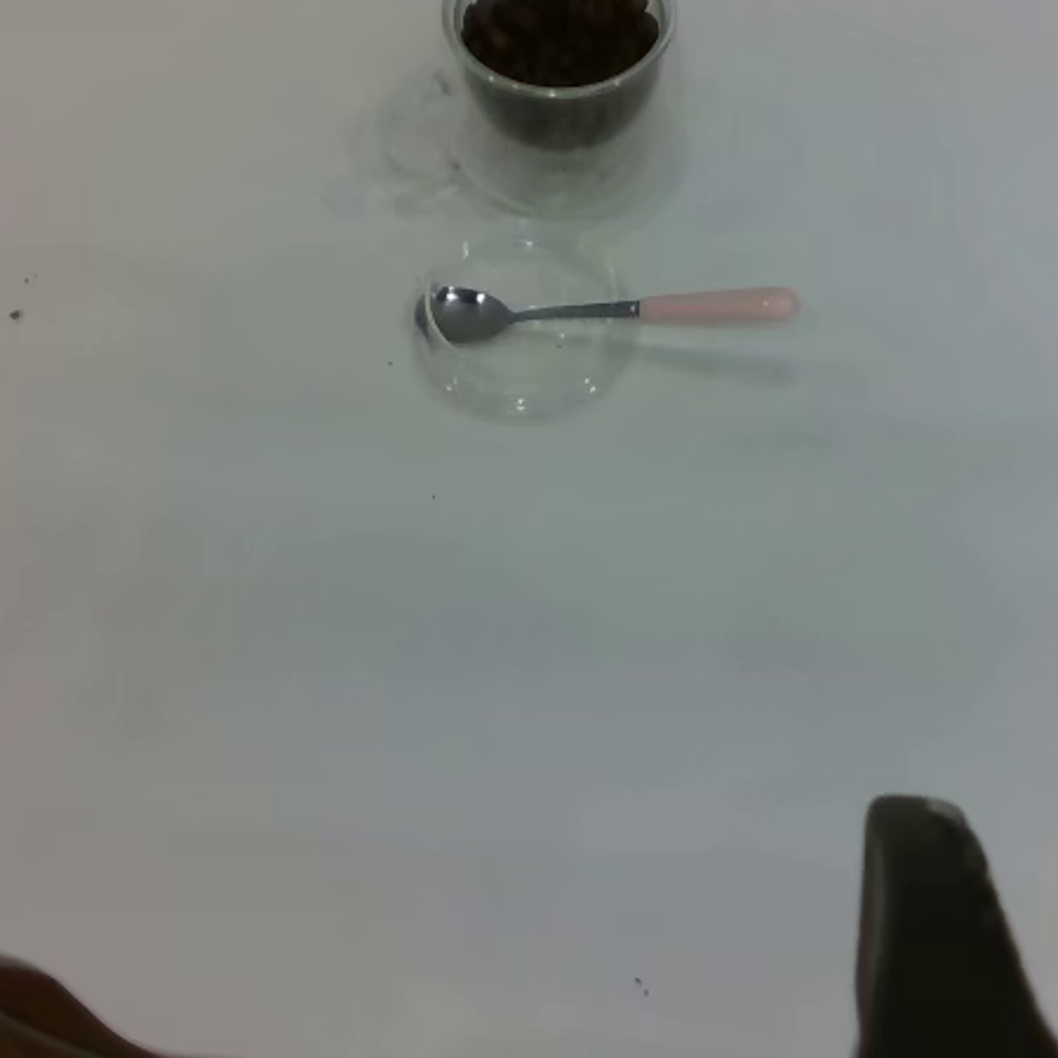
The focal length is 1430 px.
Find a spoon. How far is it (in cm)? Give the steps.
Pixel: (466, 316)
Edges: (414, 316), (791, 316)
Span in the image = 791 - 414 = 377 px
True span ≈ 14.8 cm
Distance = focal length · true span / span in the image = 1430 · 14.8 / 377 = 56.1 cm
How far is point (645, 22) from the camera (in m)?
0.556
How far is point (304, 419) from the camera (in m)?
0.542
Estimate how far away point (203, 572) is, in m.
0.511
